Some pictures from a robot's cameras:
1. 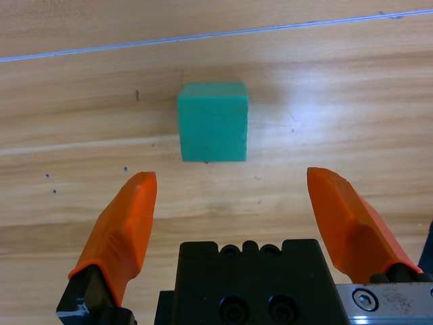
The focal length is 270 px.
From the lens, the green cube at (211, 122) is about 15.3 cm away.
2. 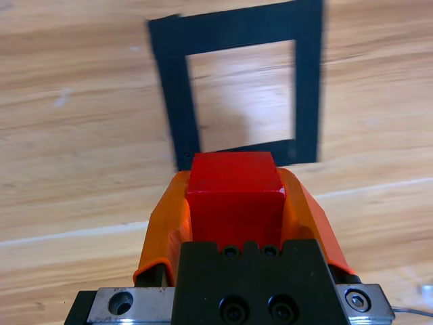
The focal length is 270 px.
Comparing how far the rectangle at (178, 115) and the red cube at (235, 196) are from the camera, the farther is the rectangle.
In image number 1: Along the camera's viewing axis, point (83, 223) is 24.9 cm out.
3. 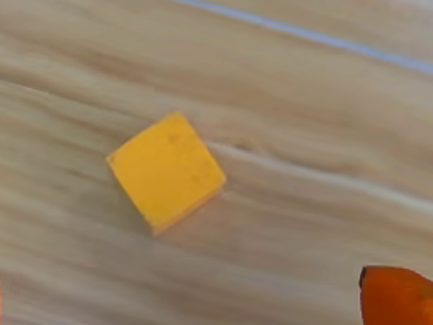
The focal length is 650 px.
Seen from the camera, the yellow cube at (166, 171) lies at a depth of 28.7 cm.
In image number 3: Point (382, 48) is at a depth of 34.8 cm.
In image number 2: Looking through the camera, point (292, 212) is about 10.2 cm away.
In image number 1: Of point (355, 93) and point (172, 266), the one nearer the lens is point (355, 93).
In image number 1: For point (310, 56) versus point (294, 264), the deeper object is point (310, 56).
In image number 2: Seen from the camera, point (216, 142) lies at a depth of 17.9 cm.
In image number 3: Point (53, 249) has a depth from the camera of 31.4 cm.
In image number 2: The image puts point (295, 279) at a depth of 6.7 cm.
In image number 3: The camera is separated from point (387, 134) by 33.9 cm.
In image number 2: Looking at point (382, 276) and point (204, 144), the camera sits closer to point (204, 144).
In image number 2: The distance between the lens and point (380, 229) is 22.1 cm.
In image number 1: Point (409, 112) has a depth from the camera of 18.6 cm.
